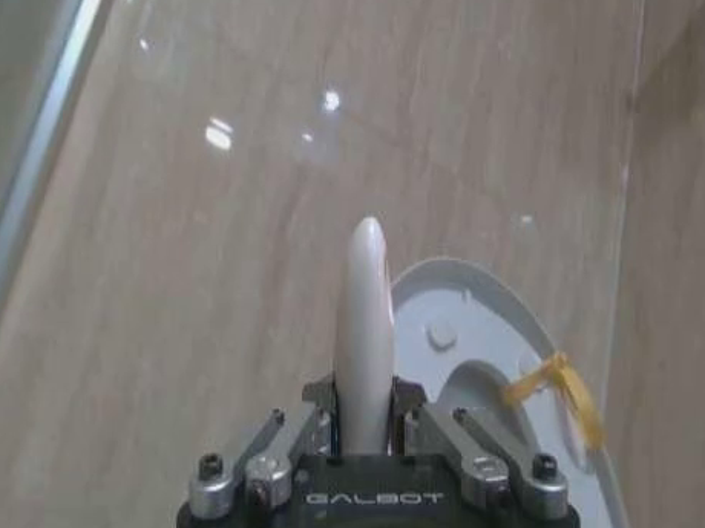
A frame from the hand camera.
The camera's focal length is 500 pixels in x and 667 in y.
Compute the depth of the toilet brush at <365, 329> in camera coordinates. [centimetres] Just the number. 18.1
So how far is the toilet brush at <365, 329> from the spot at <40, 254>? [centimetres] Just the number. 71.8
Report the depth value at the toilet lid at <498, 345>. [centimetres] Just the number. 63.6
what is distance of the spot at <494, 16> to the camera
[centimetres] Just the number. 104.9
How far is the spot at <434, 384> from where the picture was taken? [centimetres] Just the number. 57.5
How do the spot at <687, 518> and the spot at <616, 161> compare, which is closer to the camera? spot at <687, 518>
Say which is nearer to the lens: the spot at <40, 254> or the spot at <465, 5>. spot at <40, 254>
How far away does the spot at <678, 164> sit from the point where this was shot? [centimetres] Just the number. 103.0
